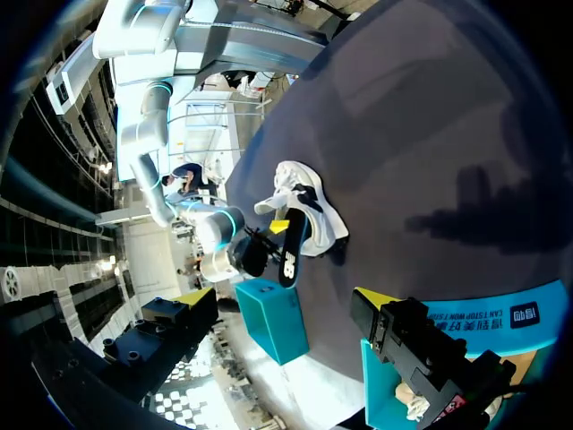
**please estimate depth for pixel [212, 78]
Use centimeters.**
224.9

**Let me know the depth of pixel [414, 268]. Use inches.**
11.2

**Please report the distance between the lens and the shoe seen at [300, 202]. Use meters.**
0.417

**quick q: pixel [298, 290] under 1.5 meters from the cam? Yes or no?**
yes

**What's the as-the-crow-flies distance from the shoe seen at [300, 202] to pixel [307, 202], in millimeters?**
17

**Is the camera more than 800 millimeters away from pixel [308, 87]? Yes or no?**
no

